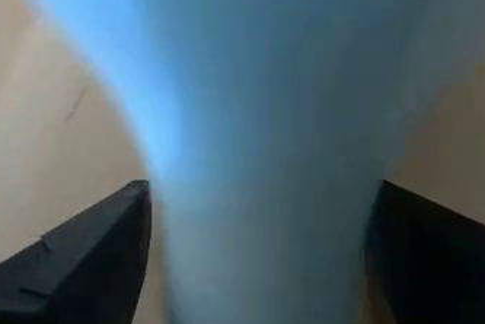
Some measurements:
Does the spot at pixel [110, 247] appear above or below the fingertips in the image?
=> below
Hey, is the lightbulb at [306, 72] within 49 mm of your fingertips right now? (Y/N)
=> Y
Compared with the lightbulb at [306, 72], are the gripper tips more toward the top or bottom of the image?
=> bottom
